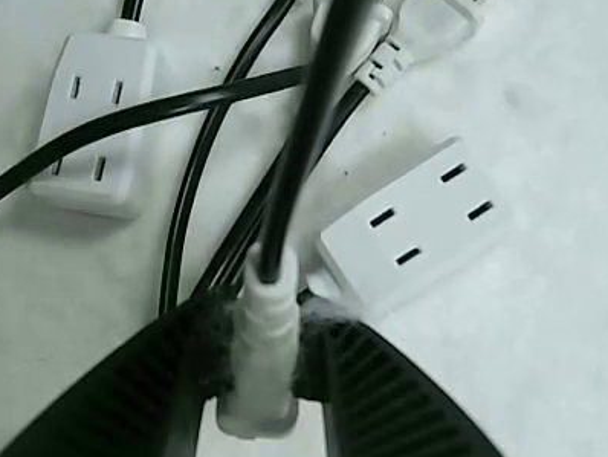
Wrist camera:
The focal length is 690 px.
<question>Distance of the spot at [474, 444] from the lens? Say it as you would aloud.</question>
<answer>Nine centimetres</answer>
<question>So how far away from us is the spot at [474, 80] in this picture? Say it as you would aloud.</question>
<answer>Twenty-one centimetres</answer>
<question>What's the depth to the spot at [596, 178]? Say it as you would aloud.</question>
<answer>Twenty centimetres</answer>
<question>How far is the spot at [63, 43] from me, looking through this camera? Say it as you would aloud.</question>
<answer>Twenty-one centimetres</answer>
<question>Can you estimate how far the spot at [598, 89] is from the spot at [474, 444]? Say it as you would aloud.</question>
<answer>Fifteen centimetres</answer>
<question>Less than 44 centimetres from the camera: is that where the spot at [316, 418] is? Reply YES or NO.</question>
<answer>YES</answer>
<question>What is the Euclidean distance between the spot at [63, 43] and the spot at [596, 178]? Say it as you would aloud.</question>
<answer>Sixteen centimetres</answer>
<question>What's the distance from my viewpoint to the spot at [19, 19]? Say it as you would aloud.</question>
<answer>Twenty-one centimetres</answer>
